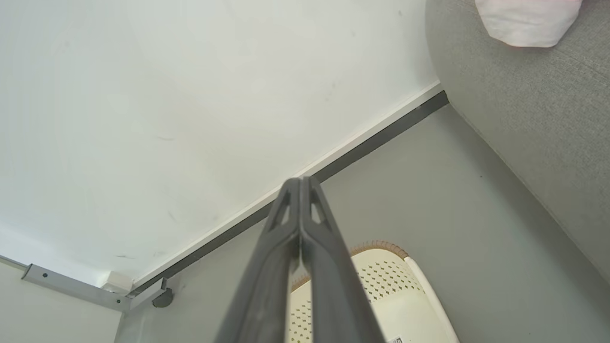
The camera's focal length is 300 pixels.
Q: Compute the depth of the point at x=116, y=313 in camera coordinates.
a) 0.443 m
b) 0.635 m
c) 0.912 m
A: c)
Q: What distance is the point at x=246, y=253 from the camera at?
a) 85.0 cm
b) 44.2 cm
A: a)
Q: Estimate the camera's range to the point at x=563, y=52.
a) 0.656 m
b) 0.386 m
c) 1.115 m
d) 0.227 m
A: d)
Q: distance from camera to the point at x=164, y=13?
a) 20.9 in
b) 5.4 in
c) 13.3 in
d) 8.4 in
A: a)
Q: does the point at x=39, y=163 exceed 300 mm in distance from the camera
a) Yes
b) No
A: a)
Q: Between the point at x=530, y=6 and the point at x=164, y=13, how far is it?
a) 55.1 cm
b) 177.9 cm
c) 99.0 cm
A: a)
